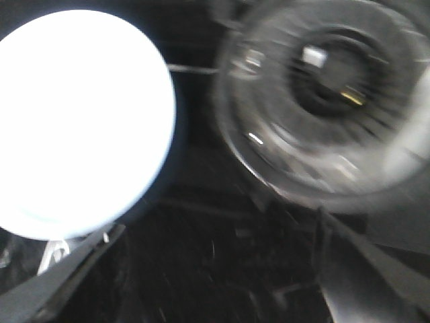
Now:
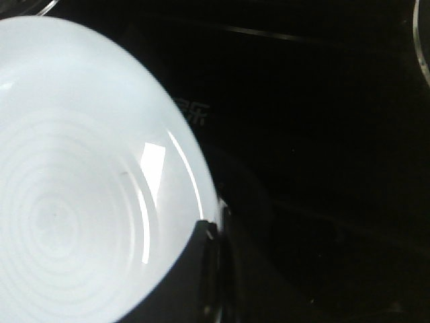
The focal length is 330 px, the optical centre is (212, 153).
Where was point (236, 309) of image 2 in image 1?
on the gripper
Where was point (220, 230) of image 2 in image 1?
on the gripper
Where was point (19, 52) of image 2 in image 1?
out of view
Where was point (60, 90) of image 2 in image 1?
out of view
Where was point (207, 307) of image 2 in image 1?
on the gripper
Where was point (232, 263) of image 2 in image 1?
on the gripper
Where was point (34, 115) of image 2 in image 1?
out of view
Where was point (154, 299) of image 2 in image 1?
on the gripper
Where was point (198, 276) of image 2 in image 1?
on the gripper
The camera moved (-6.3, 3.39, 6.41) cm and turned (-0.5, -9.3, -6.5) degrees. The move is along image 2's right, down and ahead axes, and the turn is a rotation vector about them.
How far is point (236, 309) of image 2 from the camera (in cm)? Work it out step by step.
Match in image 1: it moves with the camera, so can't triangulate
Depth ≈ 6.5 cm
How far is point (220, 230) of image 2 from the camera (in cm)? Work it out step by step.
Match in image 1: it moves with the camera, so can't triangulate
Depth ≈ 10.3 cm
